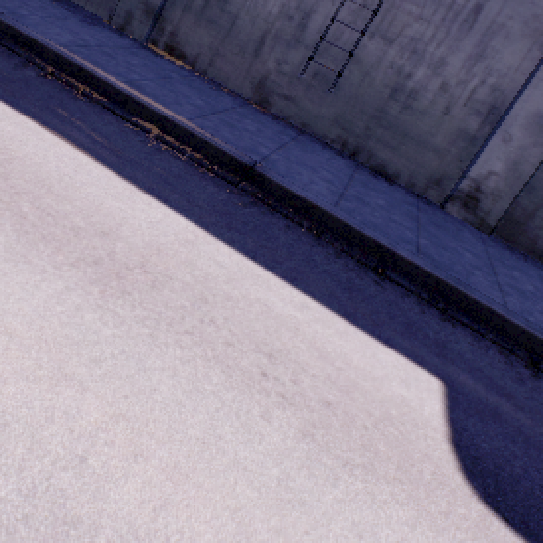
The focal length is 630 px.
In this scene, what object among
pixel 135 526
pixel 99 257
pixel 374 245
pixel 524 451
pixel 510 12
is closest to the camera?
pixel 135 526

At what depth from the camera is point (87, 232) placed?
18.0 ft

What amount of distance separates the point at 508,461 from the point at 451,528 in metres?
1.51

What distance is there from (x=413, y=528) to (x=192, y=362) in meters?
1.72

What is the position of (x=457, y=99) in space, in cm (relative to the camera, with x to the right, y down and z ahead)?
(343, -337, 1254)

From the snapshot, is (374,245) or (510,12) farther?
(510,12)

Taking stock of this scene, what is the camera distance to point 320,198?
9327mm

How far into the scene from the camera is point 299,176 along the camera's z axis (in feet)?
32.1

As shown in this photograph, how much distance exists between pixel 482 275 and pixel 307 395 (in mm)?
5676

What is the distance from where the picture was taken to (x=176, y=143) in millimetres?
8777

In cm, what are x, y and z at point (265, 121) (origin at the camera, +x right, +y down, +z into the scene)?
(-15, -296, 1216)

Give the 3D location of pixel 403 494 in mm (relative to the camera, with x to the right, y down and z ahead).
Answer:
(823, 1444, 4907)

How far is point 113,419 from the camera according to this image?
3.84 m

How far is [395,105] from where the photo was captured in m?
12.8

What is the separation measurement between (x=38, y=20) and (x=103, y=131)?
3.94 metres

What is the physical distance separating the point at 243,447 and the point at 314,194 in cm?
555

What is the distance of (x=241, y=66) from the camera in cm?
1310

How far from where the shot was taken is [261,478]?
419cm

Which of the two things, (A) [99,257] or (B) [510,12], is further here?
(B) [510,12]

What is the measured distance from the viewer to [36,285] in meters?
4.44

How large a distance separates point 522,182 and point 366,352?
24.8 ft

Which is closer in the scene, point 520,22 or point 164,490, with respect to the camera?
point 164,490

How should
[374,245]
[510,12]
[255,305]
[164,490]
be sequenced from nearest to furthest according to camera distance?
[164,490]
[255,305]
[374,245]
[510,12]
